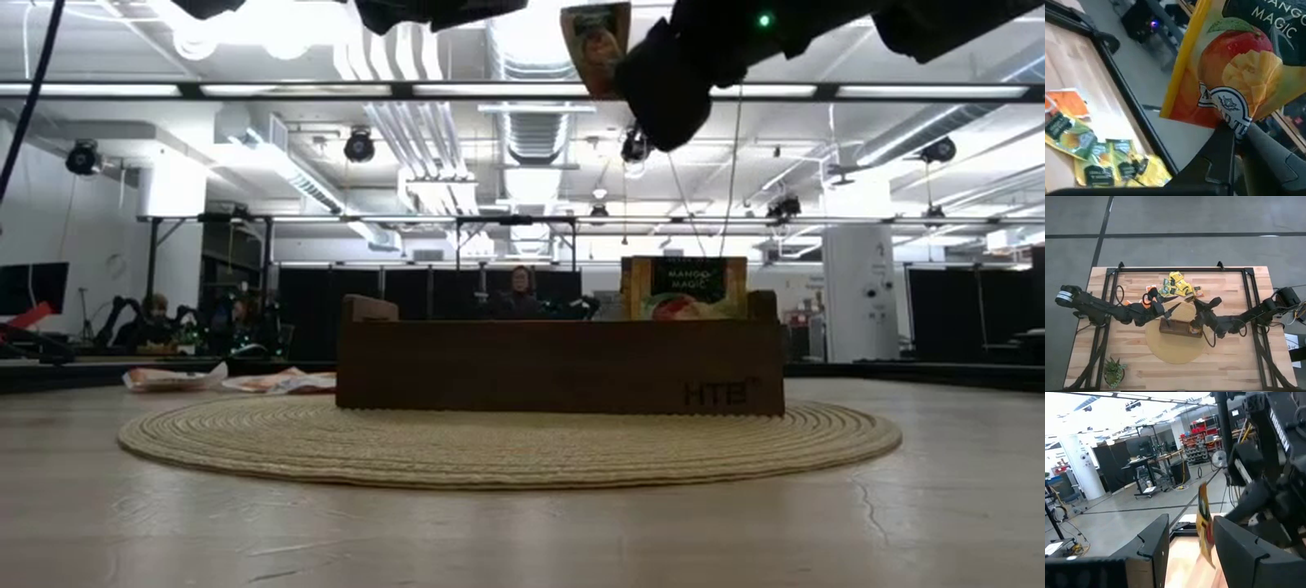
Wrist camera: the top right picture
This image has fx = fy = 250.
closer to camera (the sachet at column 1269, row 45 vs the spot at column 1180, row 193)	The spot at column 1180, row 193.
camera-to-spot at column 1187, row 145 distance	2.61 meters.
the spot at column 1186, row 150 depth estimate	2.50 meters.
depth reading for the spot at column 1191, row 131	2.89 meters.
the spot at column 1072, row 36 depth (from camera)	0.60 meters.
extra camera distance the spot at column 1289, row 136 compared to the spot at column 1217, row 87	2.58 meters.
